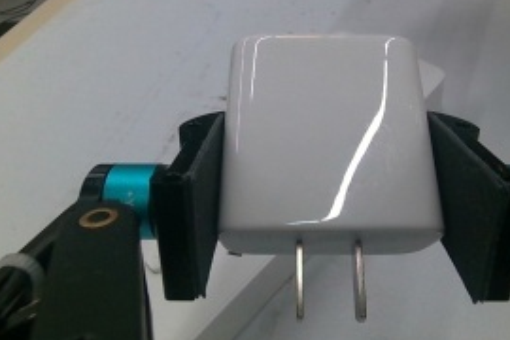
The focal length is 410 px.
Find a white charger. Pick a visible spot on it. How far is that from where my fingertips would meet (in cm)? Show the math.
Where the fingertips would meet: pixel (322, 167), depth ≈ 11.4 cm
White charger: pixel (329, 189), depth ≈ 7.6 cm
Ahead = object depth − fingertip depth = 7.6 − 11.4 = -3.8 cm
Right of the fingertips ≈ -0.2 cm
Down from the fingertips ≈ 0.2 cm
Distance = √(ahead² + right² + down²) = √((-3.8)² + (-0.2)² + 0.2²) = 3.8 cm
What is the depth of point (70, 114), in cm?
33.1
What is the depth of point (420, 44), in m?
0.309
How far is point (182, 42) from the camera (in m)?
0.367
